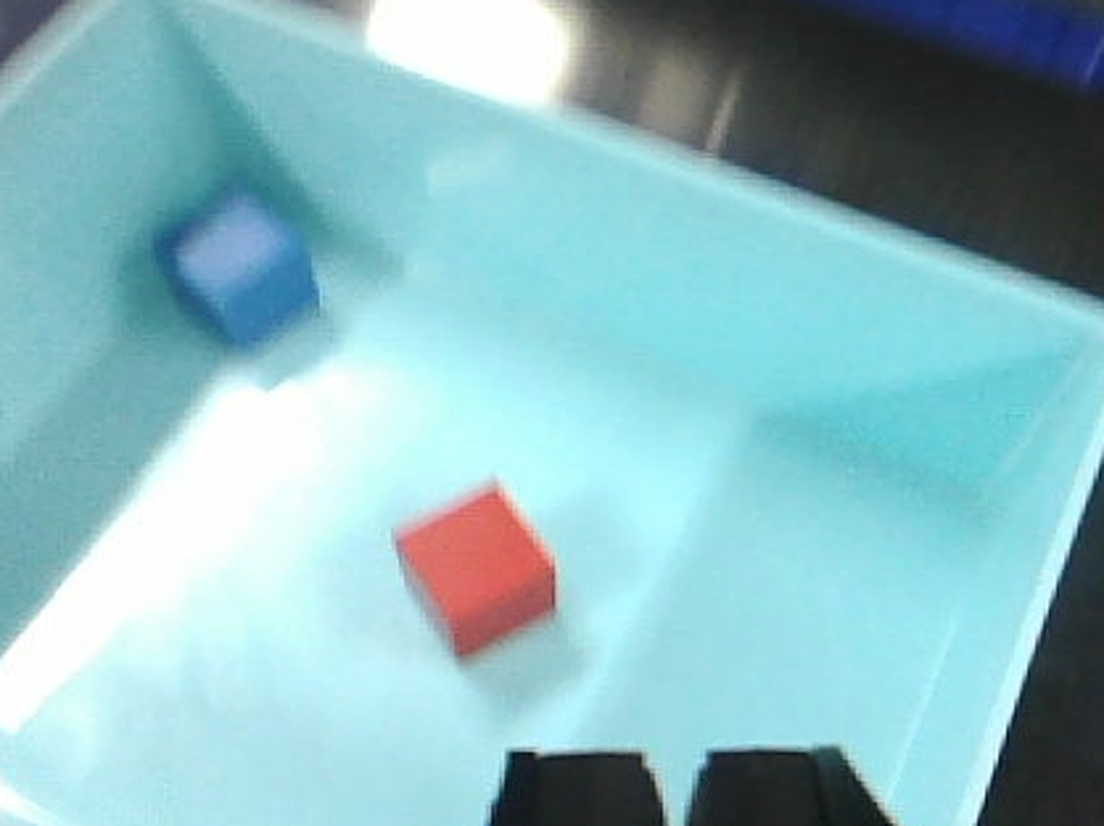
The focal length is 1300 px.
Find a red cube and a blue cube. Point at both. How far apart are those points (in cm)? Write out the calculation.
Red cube: at (474, 566), depth: about 37.7 cm
Blue cube: at (236, 267), depth: about 43.0 cm
Difference in the image plane: about 12.8 cm
Depth difference = 43.0 - 37.7 = 5.3 cm
Distance = sqrt(difference in the image plane^2 + depth difference^2) = sqrt(12.8^2 + 5.3^2) = 13.9 cm
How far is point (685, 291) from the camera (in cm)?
41.8
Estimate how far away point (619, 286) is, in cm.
43.0
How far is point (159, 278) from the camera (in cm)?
45.5
